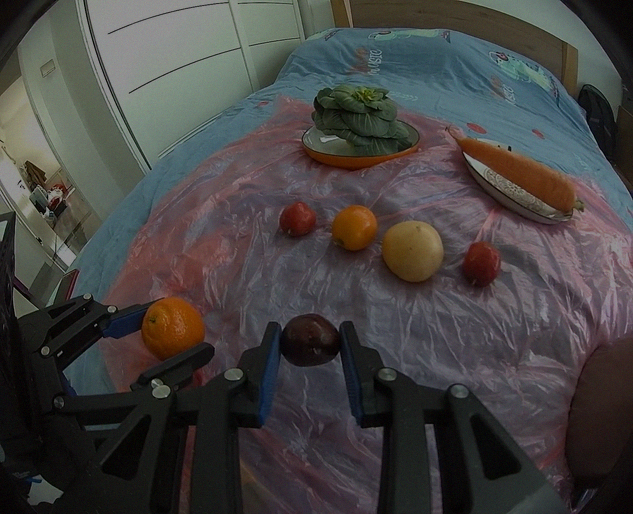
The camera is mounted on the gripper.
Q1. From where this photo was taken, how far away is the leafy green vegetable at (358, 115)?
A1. Roughly 10.3 inches

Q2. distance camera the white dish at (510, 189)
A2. Roughly 8.2 inches

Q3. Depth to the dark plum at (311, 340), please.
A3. Roughly 4.1 inches

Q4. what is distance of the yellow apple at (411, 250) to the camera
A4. Roughly 6.7 inches

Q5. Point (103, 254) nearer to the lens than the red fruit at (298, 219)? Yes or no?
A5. No

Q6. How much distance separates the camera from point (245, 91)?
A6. Roughly 38.5 inches

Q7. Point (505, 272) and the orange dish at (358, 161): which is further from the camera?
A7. The orange dish at (358, 161)

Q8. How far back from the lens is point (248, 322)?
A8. Roughly 7.1 inches

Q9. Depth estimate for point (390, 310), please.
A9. Roughly 6.6 inches

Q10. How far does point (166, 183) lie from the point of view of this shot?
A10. Roughly 14.3 inches

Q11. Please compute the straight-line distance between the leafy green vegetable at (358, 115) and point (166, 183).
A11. Roughly 13.2 inches

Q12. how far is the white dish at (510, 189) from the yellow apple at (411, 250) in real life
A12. Roughly 7.4 inches

